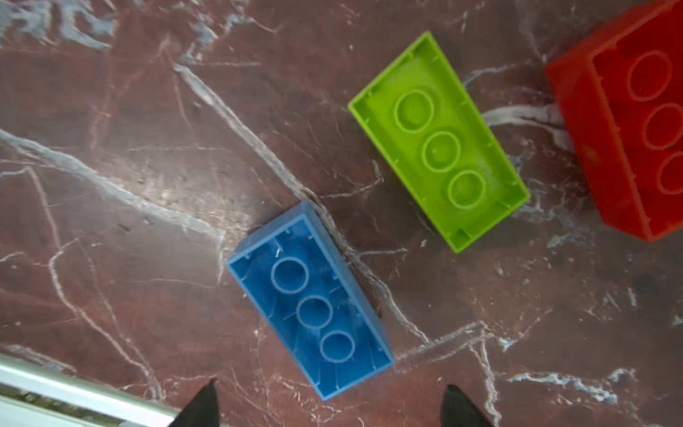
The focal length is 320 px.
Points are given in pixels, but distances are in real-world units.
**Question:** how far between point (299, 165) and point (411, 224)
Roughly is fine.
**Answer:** ~51 mm

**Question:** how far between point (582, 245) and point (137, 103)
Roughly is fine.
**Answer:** ~183 mm

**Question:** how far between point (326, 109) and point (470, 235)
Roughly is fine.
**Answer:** ~68 mm

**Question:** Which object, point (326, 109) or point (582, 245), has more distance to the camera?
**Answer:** Point (582, 245)

